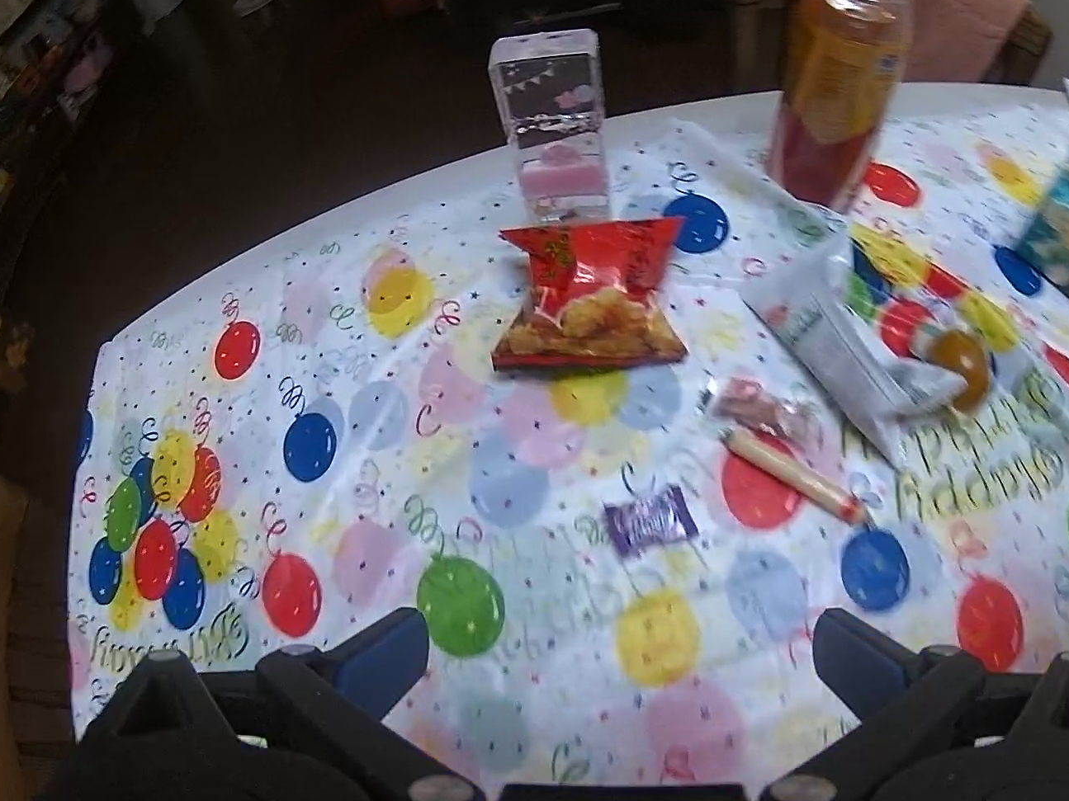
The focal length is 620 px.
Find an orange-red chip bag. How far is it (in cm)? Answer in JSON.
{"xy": [593, 313], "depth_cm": 29.6}
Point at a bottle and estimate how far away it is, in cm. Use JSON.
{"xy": [850, 35], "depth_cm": 24.6}
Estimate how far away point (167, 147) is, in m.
1.58
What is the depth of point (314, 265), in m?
0.38
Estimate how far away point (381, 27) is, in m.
1.68
